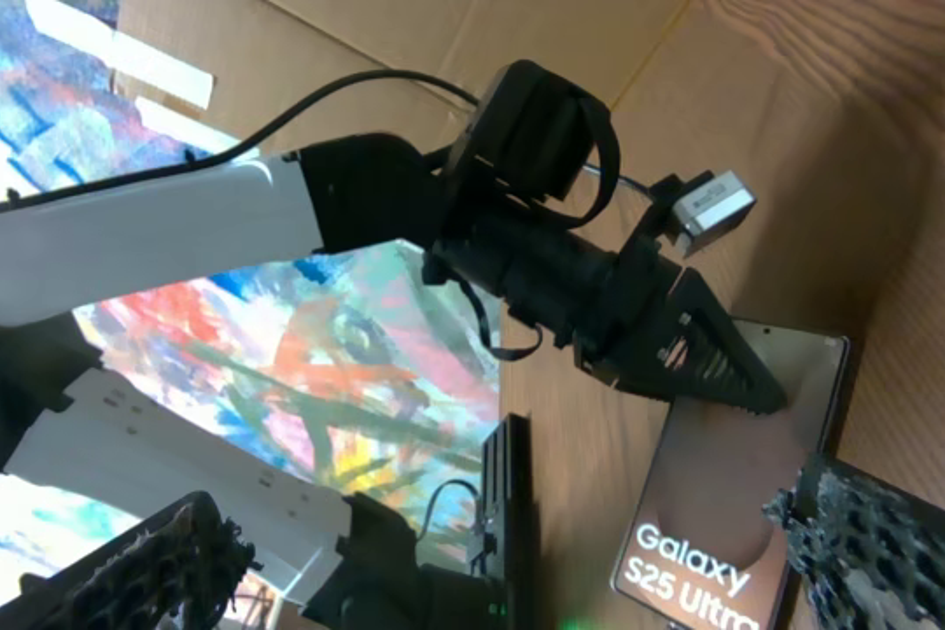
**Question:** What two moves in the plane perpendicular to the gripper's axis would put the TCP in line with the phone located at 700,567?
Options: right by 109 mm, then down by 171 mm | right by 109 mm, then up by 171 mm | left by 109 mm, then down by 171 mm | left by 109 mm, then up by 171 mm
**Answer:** right by 109 mm, then down by 171 mm

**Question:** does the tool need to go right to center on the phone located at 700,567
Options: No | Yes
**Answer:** Yes

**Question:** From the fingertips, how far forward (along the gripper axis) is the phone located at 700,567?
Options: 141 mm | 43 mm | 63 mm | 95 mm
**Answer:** 141 mm

